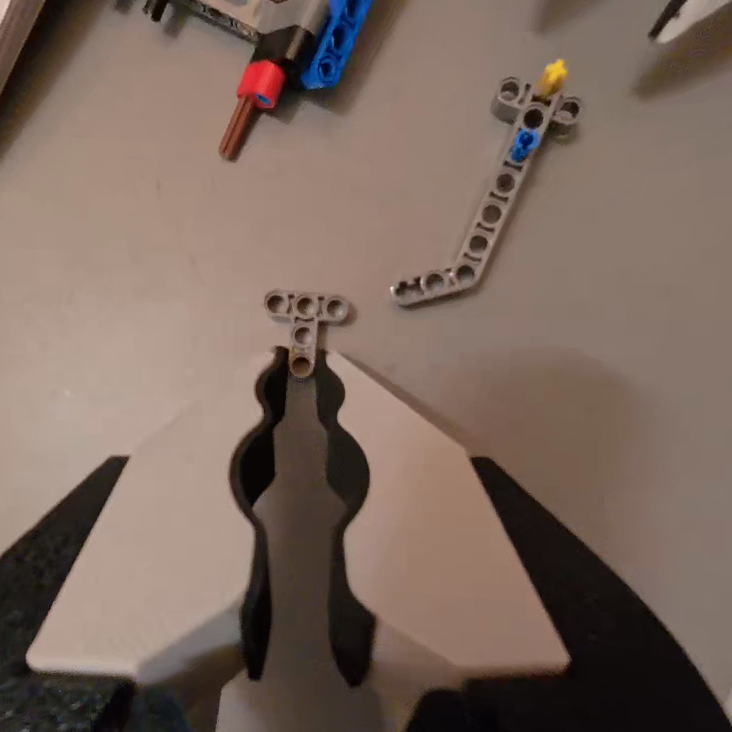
pixel (x=130, y=318) vs pixel (x=652, y=655) farther: pixel (x=130, y=318)
pixel (x=701, y=42) observed depth: 173 millimeters
camera depth of pixel (x=172, y=409): 149 millimeters
